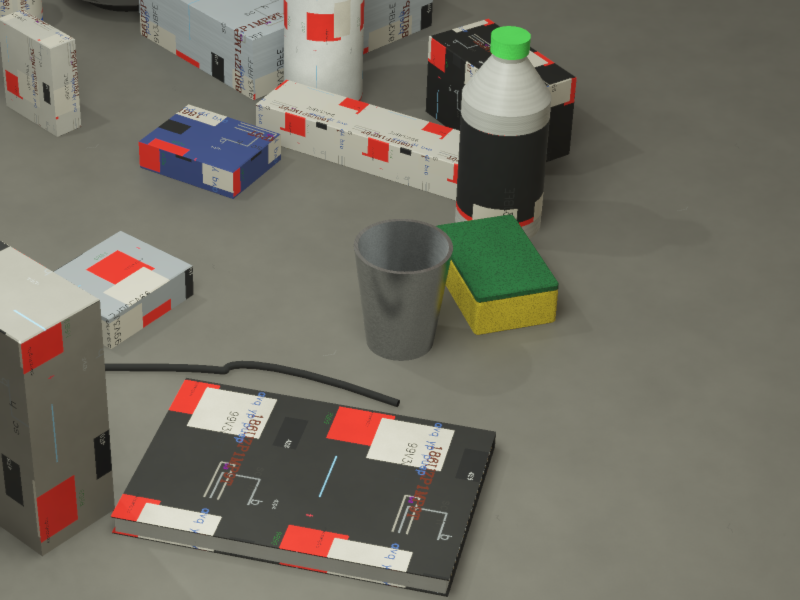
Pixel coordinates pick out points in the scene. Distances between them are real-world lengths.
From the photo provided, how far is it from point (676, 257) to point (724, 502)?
0.292 metres

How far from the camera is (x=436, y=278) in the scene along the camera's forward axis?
54.36 inches

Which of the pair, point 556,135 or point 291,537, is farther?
point 556,135

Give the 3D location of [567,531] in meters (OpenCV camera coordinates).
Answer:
(0.110, 0.151, 1.277)

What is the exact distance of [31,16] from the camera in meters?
1.660

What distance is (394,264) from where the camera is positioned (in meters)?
1.437

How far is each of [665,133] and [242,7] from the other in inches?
15.40

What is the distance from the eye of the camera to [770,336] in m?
1.461

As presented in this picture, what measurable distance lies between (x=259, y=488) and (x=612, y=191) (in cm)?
48.4

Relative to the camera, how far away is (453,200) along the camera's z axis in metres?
1.603

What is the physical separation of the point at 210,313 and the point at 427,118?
343 millimetres

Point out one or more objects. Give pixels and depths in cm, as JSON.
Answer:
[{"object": "bottle", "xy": [504, 135], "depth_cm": 149.3}]

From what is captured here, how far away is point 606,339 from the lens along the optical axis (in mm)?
1452

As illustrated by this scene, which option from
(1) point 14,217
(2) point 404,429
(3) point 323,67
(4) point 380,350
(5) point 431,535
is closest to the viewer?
(5) point 431,535

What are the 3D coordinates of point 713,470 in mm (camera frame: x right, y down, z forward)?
(214, 116, 1332)

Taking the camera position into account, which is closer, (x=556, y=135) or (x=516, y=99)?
(x=516, y=99)

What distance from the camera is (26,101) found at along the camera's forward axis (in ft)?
5.502

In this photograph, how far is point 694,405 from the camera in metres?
1.390
